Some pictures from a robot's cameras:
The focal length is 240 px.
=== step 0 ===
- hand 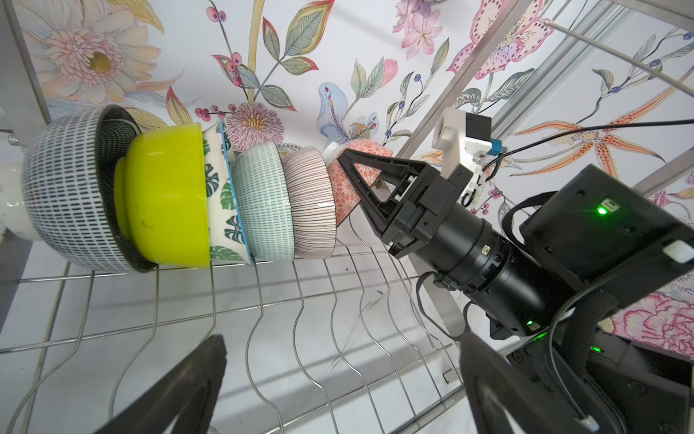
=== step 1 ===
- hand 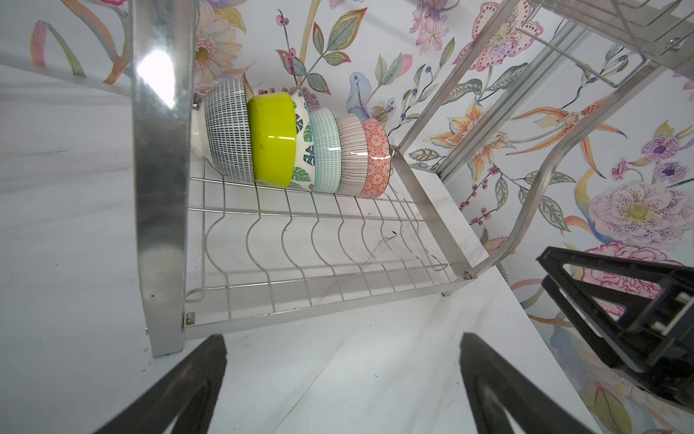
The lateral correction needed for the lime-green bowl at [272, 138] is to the left.
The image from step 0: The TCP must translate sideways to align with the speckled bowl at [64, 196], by 0.147 m to the left.
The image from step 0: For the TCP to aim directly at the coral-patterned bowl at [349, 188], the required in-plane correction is 0.008 m to the right and 0.002 m up.
